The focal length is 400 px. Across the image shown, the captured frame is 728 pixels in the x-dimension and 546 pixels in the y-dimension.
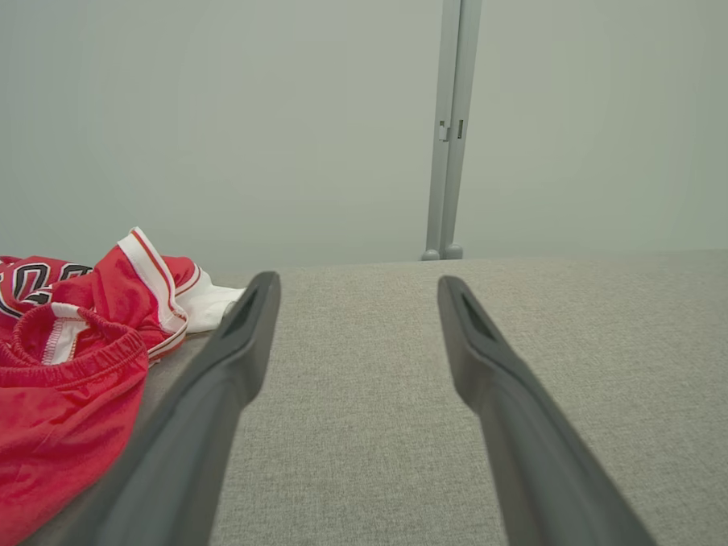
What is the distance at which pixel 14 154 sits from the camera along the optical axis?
61.4 cm

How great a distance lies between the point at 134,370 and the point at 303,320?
14.9 cm

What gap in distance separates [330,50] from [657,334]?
1.925ft

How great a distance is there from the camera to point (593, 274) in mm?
465

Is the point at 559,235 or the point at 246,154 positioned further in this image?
the point at 559,235

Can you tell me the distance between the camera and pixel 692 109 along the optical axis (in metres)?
0.786

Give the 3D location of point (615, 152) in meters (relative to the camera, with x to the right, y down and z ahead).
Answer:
(0.503, -0.242, 0.802)

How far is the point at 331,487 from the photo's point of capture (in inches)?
8.82

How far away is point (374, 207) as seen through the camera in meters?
0.761

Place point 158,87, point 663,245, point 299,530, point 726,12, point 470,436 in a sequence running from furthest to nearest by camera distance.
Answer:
1. point 663,245
2. point 726,12
3. point 158,87
4. point 470,436
5. point 299,530

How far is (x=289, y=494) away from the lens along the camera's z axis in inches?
8.67

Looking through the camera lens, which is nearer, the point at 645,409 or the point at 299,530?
the point at 299,530

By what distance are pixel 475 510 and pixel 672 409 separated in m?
0.166

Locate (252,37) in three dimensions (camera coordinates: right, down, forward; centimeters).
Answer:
(-17.5, -37.0, 60.2)

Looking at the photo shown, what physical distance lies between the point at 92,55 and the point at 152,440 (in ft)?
2.424

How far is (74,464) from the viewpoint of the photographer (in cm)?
19.9

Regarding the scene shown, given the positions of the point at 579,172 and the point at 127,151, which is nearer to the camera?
the point at 127,151

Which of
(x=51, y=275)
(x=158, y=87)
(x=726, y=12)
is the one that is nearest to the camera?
(x=51, y=275)

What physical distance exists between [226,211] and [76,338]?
1.571 ft

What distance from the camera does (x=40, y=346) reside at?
0.271 metres

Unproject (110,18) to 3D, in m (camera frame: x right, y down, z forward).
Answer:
(-0.381, -0.385, 0.557)

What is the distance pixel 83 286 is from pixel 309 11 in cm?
53.3

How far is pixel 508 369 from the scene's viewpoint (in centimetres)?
7.6
